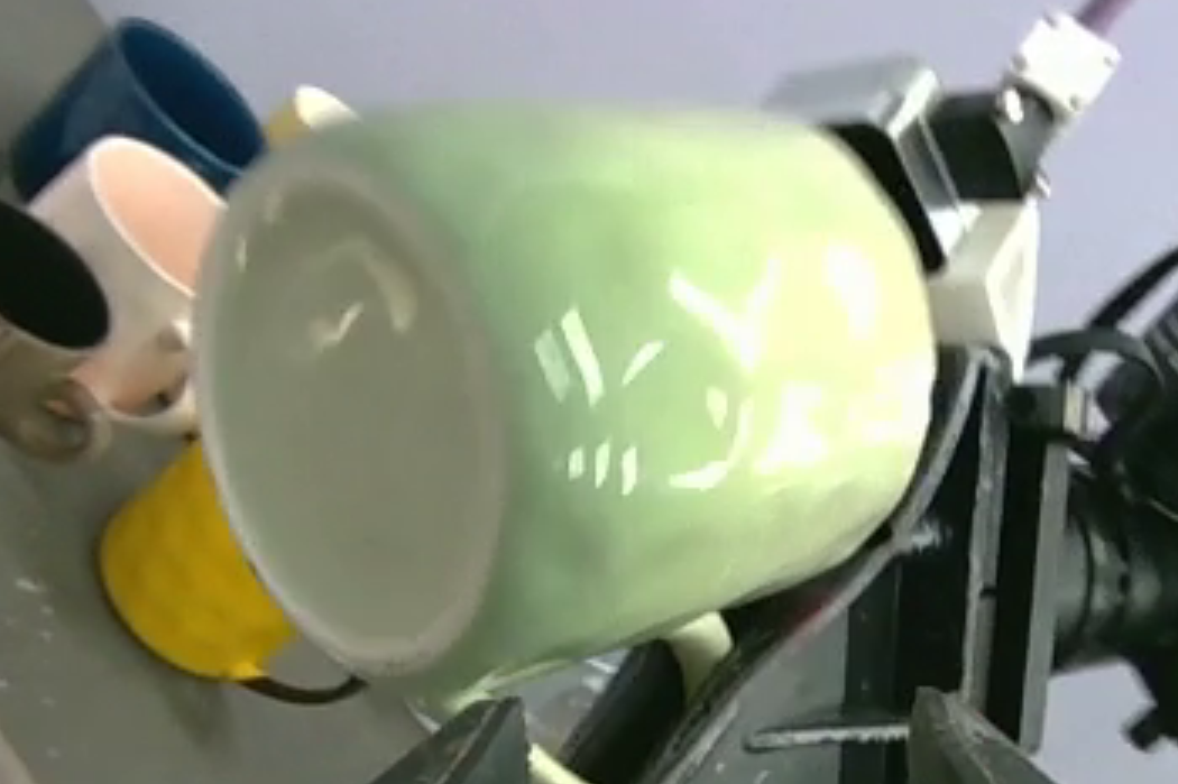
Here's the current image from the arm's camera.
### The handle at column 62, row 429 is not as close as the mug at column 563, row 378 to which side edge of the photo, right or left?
right

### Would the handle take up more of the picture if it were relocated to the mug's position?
yes

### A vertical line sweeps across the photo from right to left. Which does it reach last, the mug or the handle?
the handle

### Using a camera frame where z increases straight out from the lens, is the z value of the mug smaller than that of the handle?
yes

